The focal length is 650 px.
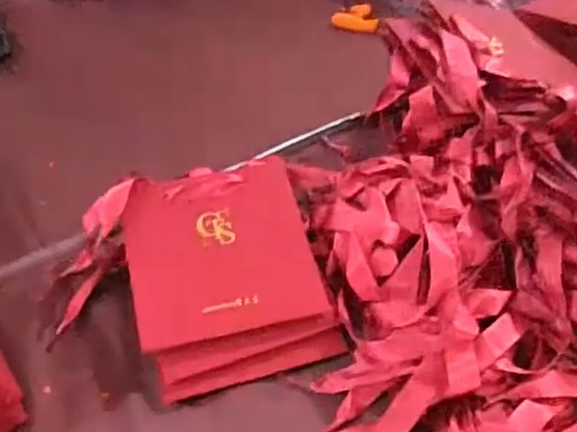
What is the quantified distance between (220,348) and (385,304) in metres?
0.127

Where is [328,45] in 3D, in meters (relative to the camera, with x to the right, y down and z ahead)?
(0.050, -0.216, 0.825)

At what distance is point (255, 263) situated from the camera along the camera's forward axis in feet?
1.676

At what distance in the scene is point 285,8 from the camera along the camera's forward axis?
2.812 ft

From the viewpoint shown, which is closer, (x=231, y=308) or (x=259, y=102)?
(x=231, y=308)

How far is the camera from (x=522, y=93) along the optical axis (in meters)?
0.557

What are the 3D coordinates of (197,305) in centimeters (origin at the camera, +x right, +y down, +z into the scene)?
(-6.9, 6.8, 49.0)

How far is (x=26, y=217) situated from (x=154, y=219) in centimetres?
18.3

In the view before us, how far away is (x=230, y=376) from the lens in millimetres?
479

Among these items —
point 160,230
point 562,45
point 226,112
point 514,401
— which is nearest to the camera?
point 514,401

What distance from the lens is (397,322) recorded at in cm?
48.6

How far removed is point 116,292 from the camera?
0.518 meters

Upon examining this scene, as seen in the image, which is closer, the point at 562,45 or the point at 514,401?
the point at 514,401

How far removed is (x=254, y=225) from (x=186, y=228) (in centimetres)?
5.4

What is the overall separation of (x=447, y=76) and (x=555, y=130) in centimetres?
9.9

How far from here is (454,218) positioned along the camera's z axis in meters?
0.498

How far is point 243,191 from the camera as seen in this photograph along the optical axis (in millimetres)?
535

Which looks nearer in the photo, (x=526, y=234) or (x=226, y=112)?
(x=526, y=234)

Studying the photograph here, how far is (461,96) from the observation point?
0.547 meters

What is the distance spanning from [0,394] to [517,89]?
0.462m

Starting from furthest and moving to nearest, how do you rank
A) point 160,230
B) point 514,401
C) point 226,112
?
point 226,112, point 160,230, point 514,401

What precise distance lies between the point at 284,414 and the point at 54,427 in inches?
6.27

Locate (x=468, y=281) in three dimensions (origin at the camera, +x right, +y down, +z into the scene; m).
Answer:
(0.138, 0.050, 0.502)
